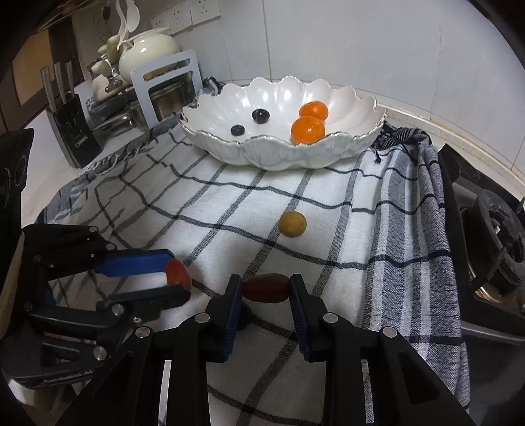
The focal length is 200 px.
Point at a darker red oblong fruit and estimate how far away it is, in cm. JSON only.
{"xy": [266, 287], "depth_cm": 11.9}
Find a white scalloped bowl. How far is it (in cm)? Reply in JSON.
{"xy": [361, 108], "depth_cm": 25.4}
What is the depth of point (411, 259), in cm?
13.3
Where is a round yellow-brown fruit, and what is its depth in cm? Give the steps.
Position in the image: (292, 223)
Opposite edges: (280, 216), (304, 231)
Size in pixels = sqrt((304 - 280)^2 + (231 - 216)^2) = 28 px
True size ≈ 2.4 cm
Depth = focal length * true size / size in pixels = 200 * 2.4 / 28 = 17.1 cm
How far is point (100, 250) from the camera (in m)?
0.104
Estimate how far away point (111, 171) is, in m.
0.304
